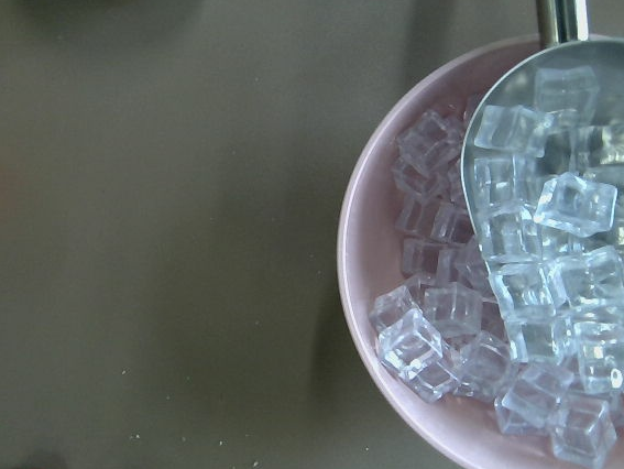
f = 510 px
depth of the spot at (534, 371)	0.234m
more distant of the spot at (237, 139) / the spot at (412, 164)	the spot at (237, 139)
the spot at (264, 345) depth estimate	0.315m
camera depth of the spot at (192, 199)	0.326m
viewer distance to the spot at (477, 277)	0.257m
